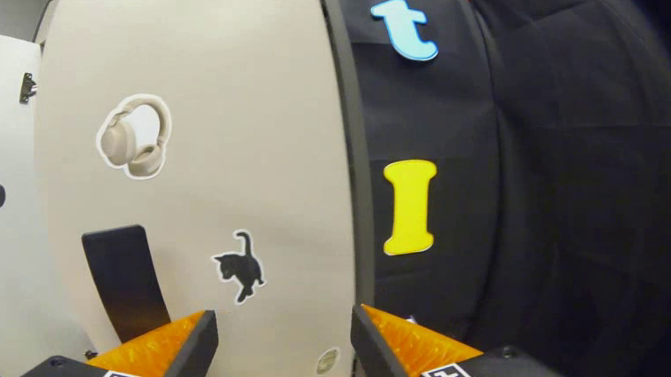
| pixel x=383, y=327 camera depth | 116 mm |
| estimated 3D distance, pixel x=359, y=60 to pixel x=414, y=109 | 230 mm |
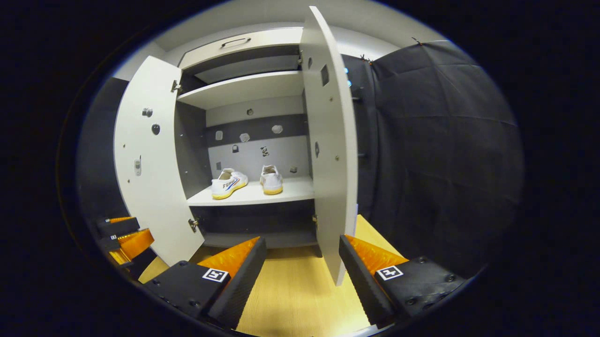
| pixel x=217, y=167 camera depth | 672 mm |
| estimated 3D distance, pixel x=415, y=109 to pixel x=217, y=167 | 1168 mm |
